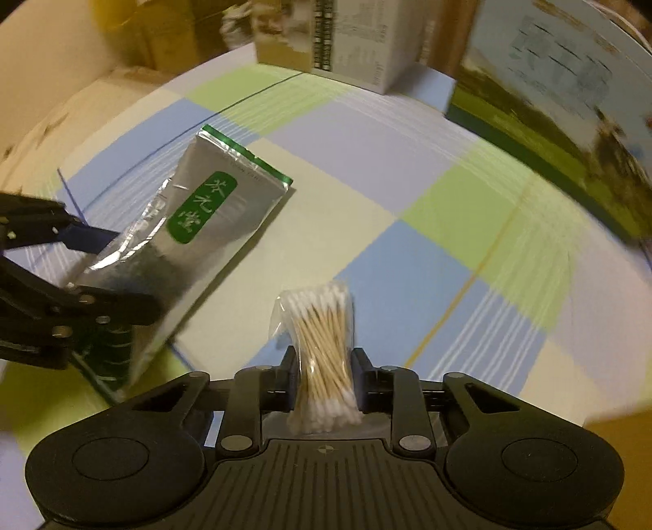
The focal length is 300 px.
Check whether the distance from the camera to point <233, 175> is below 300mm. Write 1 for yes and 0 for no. 1
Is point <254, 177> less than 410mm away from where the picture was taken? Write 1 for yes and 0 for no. 1
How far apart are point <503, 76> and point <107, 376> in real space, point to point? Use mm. 379
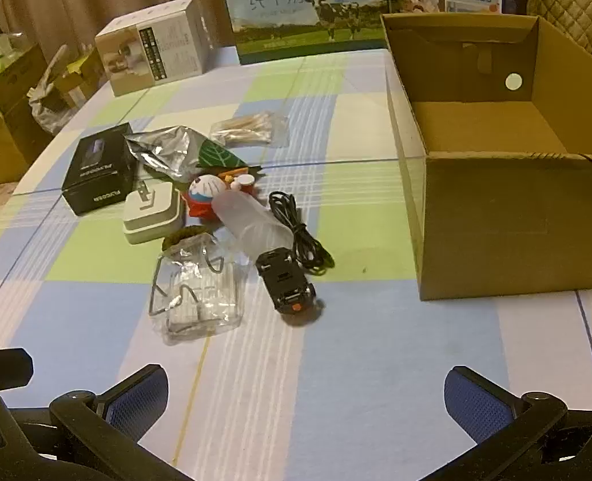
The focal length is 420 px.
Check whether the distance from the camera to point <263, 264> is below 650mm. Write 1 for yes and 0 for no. 1
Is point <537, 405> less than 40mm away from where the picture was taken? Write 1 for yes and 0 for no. 0
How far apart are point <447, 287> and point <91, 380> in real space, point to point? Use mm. 287
